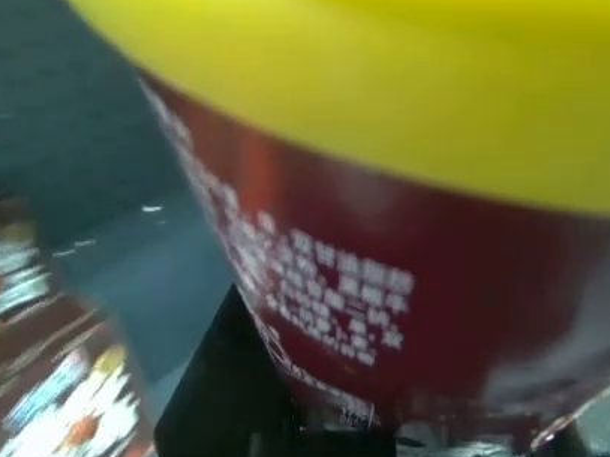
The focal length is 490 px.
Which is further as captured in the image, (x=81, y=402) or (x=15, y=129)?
(x=15, y=129)

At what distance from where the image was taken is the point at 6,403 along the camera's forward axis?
268 millimetres

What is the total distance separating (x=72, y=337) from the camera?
28.5 centimetres

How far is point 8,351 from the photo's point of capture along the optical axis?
0.278 metres

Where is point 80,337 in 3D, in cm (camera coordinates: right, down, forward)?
(-12.4, 6.1, 28.7)

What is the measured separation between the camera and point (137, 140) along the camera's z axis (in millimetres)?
512

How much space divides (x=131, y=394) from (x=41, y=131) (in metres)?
0.245

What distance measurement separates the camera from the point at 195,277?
0.536 meters

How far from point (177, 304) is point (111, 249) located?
10.5 centimetres

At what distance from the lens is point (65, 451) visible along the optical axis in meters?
0.313

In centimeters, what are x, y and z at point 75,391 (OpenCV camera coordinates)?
(-13.2, 9.5, 29.9)

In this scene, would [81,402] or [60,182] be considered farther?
[60,182]

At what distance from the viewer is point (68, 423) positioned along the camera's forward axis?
1.002 feet

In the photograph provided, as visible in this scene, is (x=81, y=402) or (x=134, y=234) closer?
(x=81, y=402)

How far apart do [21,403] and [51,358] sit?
27 millimetres

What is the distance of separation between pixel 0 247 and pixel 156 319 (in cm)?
14.5

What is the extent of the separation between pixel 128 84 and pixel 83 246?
0.170 m

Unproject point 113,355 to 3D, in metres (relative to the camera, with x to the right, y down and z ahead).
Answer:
(-0.116, 0.077, 0.312)

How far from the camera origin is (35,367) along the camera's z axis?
27.2 cm

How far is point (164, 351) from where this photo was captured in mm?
464
